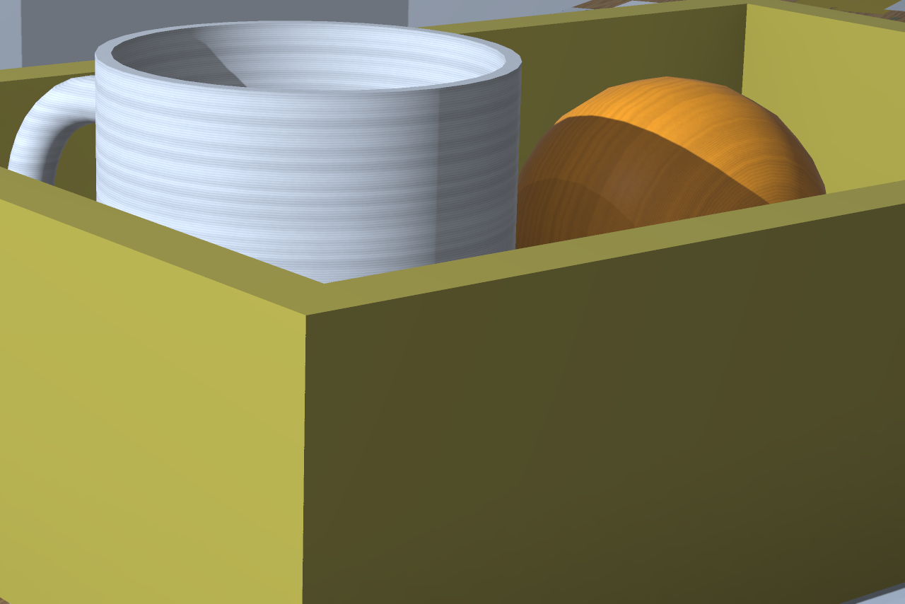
Prompt: Give me the depth of the spot at (x=787, y=288). Reply in plain English.
Response: It's 0.429 m away.

Prompt: Give me the depth of the spot at (x=742, y=236). Reply in plain English.
Response: It's 0.419 m away.

Prompt: Give me the depth of the spot at (x=254, y=130). Reply in plain English.
Response: It's 0.437 m away.

Prompt: Give me the depth of the spot at (x=541, y=7). Reply in plain English.
Response: It's 3.969 m away.

Prompt: Give me the depth of the spot at (x=751, y=247). Reply in plain English.
Response: It's 0.421 m away.

Prompt: Give me the depth of the spot at (x=553, y=100). Reply in plain English.
Response: It's 0.640 m away.

Prompt: Roughly how far is the spot at (x=751, y=247) from the spot at (x=787, y=288) in the actual scene? Reply in plain English.
Response: approx 0.013 m

Prompt: distance camera the spot at (x=179, y=523)
Reply in plain English.
Response: The camera is 0.398 m from the spot at (x=179, y=523).

